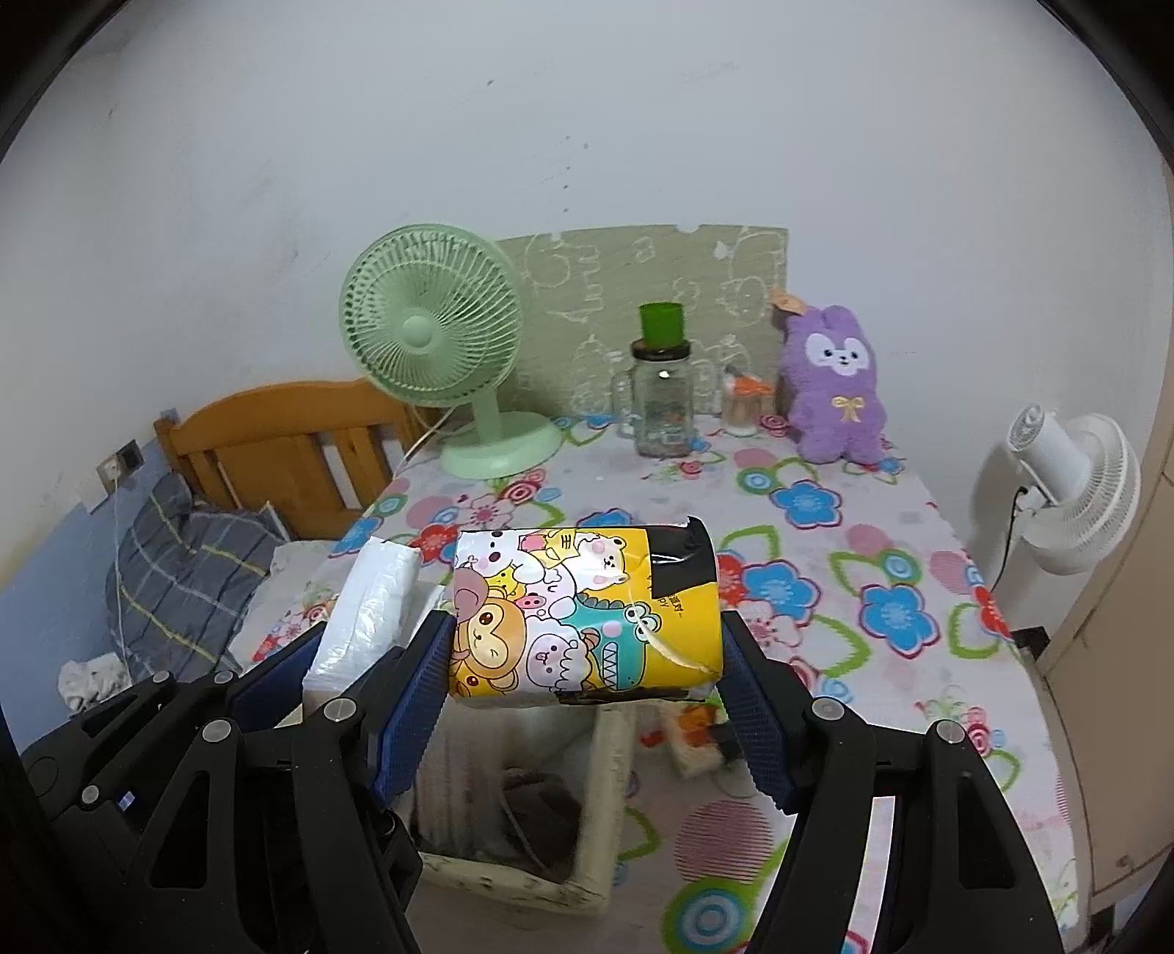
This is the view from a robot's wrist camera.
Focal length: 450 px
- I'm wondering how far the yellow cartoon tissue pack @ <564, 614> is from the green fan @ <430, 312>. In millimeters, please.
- 403 millimeters
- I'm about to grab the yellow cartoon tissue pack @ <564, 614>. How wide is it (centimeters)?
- 6.8 centimeters
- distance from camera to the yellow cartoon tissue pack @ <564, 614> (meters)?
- 0.112 meters
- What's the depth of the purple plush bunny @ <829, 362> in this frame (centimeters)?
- 49.4 centimeters
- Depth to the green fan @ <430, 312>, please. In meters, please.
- 0.413 meters
